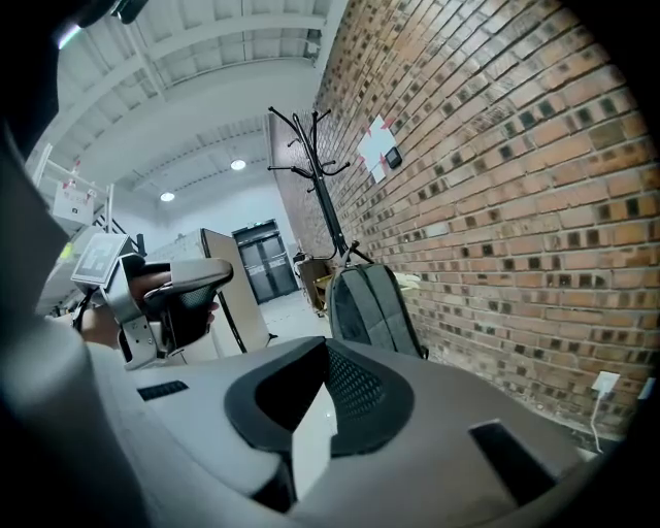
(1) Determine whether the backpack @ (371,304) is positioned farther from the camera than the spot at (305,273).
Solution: No
